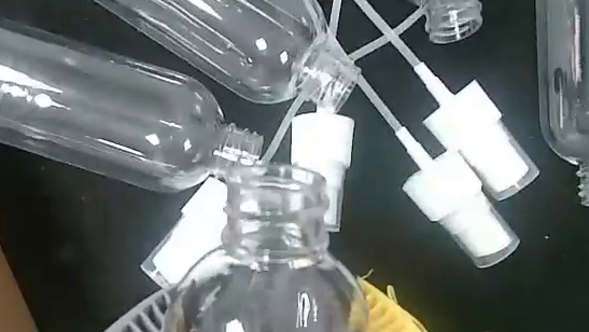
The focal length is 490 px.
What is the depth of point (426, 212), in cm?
19.0
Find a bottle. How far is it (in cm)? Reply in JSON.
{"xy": [141, 124], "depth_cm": 17.3}
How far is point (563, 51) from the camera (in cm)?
17.9
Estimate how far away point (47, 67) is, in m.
0.175
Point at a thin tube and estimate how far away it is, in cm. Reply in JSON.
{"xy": [417, 15], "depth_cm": 20.9}
